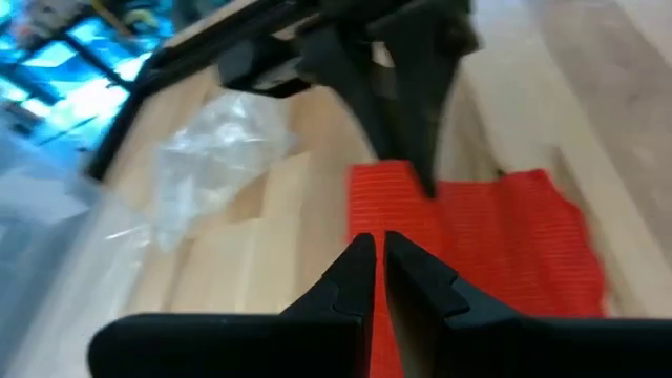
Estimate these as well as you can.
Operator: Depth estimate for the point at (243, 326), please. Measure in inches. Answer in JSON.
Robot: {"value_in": 1.4}
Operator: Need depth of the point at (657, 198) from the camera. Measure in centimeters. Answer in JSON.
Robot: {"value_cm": 15.5}
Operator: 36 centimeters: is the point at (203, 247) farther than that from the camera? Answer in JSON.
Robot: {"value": false}
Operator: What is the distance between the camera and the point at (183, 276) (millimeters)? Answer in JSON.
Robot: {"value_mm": 274}
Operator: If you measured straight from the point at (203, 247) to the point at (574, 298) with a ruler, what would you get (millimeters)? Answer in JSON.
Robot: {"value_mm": 255}
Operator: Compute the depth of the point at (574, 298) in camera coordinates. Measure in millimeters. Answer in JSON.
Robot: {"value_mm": 149}
